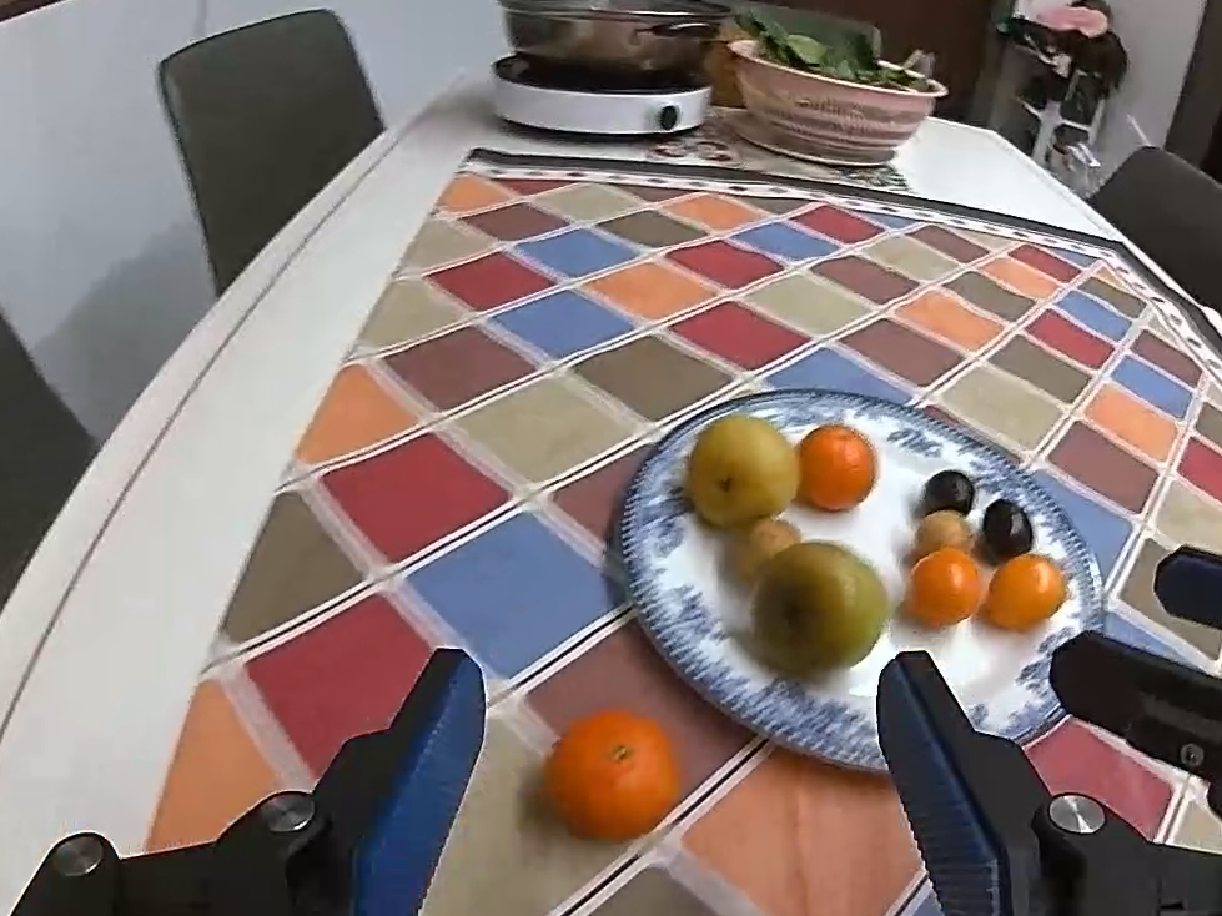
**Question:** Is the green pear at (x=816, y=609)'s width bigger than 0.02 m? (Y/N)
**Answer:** Y

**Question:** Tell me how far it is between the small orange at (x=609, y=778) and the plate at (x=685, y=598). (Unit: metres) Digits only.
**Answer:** 0.09

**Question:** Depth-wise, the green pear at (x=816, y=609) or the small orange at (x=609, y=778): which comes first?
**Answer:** small orange

